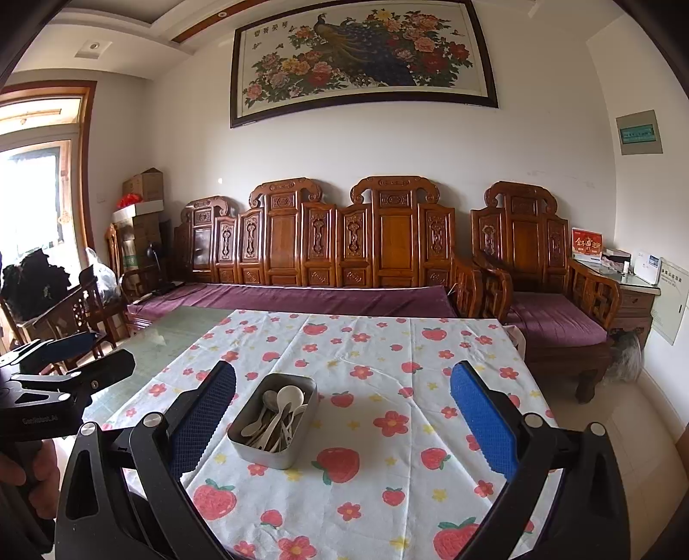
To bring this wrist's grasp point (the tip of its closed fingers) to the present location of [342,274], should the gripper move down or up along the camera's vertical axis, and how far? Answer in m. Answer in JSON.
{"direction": "up", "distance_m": 0.134}

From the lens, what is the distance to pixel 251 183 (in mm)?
1652

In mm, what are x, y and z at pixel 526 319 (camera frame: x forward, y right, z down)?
(933, 782, 124)

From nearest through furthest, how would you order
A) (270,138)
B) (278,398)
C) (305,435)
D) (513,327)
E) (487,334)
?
(305,435) < (278,398) < (487,334) < (513,327) < (270,138)

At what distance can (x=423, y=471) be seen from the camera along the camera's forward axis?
0.350 meters

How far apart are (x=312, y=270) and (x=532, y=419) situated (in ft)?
5.145

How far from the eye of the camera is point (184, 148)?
5.431 ft

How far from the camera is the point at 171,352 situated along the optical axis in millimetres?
719

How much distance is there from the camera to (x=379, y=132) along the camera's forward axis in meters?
1.373

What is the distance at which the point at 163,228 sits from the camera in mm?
1851

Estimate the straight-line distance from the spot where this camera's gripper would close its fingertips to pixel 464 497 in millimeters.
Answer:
373

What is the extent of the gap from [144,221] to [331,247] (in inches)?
60.40

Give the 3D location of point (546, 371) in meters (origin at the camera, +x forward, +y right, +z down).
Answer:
(0.845, 0.863, 0.343)

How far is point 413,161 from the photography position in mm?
1389

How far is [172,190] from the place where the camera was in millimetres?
1802

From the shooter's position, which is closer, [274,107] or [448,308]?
[448,308]

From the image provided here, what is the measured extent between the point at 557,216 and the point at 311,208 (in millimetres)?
1566

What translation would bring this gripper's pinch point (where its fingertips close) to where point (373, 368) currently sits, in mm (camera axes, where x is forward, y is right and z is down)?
(514, 74, 158)

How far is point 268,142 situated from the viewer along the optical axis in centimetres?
153.1

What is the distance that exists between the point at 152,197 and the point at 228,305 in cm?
136.0

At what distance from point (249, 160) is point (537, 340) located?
1.954 m

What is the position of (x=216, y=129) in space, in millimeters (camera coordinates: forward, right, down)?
(1560, -948, -1208)

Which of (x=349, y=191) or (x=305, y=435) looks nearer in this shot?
(x=305, y=435)

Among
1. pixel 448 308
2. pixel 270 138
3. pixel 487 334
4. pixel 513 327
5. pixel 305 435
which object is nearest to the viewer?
pixel 305 435

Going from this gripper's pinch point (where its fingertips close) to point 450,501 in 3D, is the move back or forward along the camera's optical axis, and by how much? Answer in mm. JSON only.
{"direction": "forward", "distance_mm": 155}

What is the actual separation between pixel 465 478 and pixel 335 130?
171.9 cm
